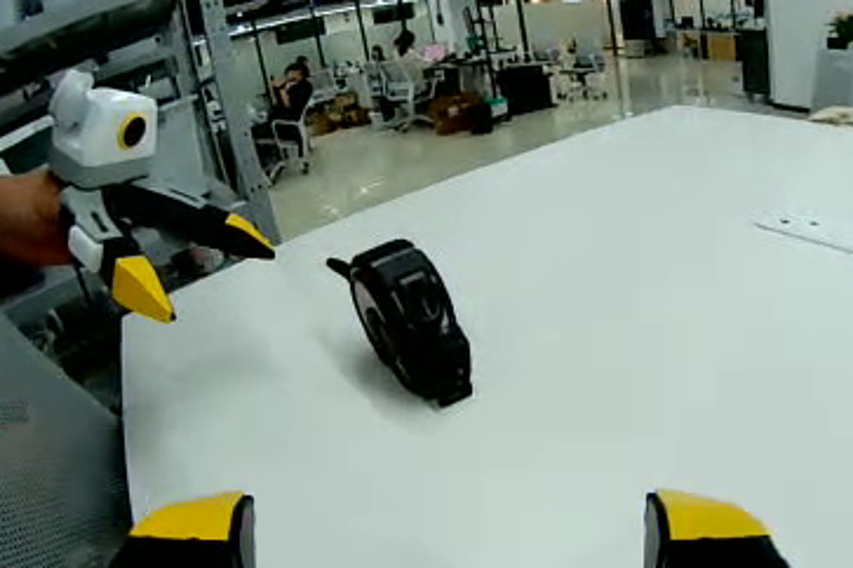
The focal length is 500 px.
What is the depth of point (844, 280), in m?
0.321
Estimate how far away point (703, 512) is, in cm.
11.5
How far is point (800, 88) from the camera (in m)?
3.928
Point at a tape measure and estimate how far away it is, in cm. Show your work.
Location: (400, 294)
Opposite edges: (372, 249), (454, 400)
Span in pixels = √((454 - 372)² + (400 - 249)²) = 172 px
Physical span ≈ 10.7 cm
Depth = focal length × physical span / span in pixels = 500 × 10.7 / 172 = 31.1 cm
